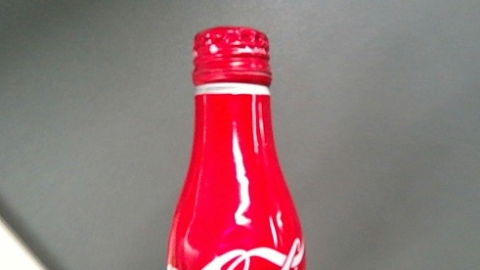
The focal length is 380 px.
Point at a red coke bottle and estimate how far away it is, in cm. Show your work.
Position in the image: (236, 253)
Opposite edges: (174, 218), (297, 218)
Size in pixels = 297 - 174 = 123 px
Actual size ≈ 4.2 cm
Depth = focal length * actual size / size in pixels = 380 * 4.2 / 123 = 13.0 cm
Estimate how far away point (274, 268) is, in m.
0.12
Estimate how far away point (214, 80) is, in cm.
12.3
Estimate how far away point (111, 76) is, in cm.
31.9
